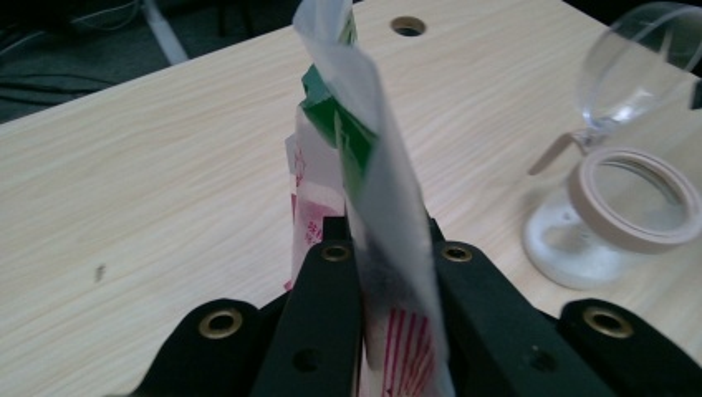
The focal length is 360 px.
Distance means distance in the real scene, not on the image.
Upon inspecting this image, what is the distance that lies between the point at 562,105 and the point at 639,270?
0.20 m

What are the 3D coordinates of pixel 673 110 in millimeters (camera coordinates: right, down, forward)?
(381, -105, 422)

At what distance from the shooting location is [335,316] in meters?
0.06

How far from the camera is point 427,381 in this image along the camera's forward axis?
6.8cm

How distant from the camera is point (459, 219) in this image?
329 millimetres

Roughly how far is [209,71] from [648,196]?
0.44 m

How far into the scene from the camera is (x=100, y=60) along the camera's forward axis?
135.7cm

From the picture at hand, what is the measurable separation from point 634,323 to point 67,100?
63.43 inches

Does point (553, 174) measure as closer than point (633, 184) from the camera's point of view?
No

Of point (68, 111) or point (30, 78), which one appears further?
point (30, 78)

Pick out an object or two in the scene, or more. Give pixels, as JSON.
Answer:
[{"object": "folded film", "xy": [376, 166]}]

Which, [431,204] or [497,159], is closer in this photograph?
[431,204]

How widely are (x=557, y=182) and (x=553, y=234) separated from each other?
0.10 metres

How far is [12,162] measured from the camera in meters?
0.34

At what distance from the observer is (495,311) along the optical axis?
0.200 ft

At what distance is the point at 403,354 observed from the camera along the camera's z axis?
72 millimetres

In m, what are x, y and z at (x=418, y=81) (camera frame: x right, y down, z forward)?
(0.081, -0.140, 0.431)

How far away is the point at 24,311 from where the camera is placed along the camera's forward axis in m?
0.27
